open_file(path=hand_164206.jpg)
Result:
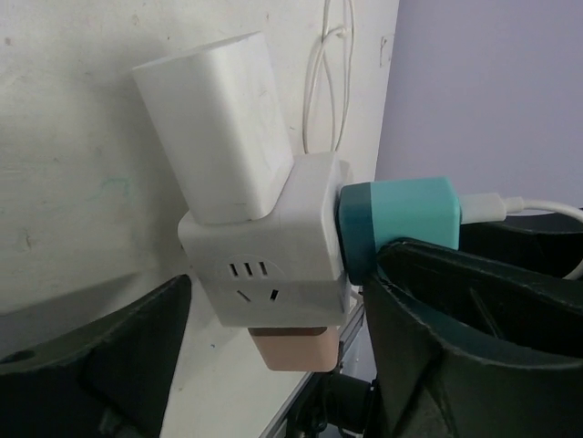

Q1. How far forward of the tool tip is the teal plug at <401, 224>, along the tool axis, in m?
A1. 0.007 meters

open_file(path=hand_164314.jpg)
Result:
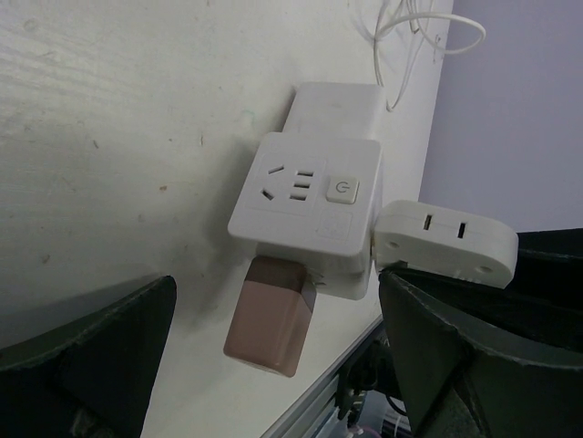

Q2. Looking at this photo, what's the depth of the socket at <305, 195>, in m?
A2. 0.153 meters

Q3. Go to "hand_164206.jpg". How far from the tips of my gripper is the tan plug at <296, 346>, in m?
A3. 0.045 meters

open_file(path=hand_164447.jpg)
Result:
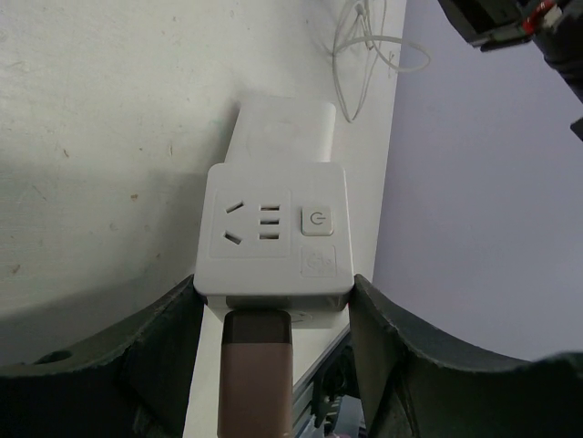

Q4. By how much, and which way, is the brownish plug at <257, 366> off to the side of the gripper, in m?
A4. 0.006 meters left

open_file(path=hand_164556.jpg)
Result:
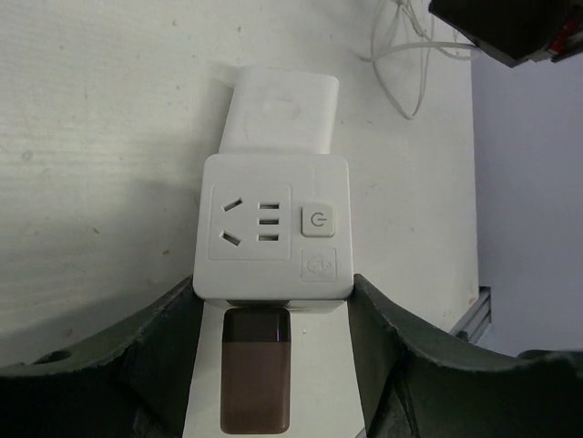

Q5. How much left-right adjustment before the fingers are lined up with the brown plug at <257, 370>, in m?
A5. 0.006 meters left

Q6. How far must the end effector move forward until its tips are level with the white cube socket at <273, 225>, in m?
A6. 0.008 meters

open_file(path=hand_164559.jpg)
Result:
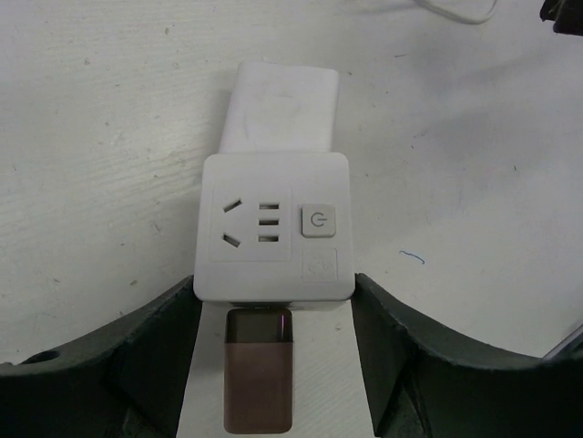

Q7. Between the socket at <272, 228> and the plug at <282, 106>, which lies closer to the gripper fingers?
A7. the socket

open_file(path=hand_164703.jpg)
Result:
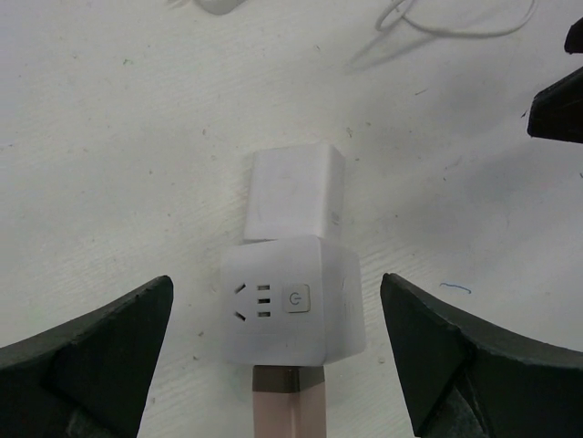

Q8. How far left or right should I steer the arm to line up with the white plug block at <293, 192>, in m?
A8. 0.007 meters right

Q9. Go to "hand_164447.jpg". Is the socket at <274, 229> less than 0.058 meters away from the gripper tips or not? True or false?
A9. true

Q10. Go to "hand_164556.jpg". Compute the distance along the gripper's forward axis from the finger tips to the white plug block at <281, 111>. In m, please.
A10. 0.075 meters

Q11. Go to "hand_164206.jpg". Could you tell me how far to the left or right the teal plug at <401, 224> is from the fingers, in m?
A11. 0.047 meters right

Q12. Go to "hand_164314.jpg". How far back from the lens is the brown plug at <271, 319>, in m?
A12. 0.145 meters

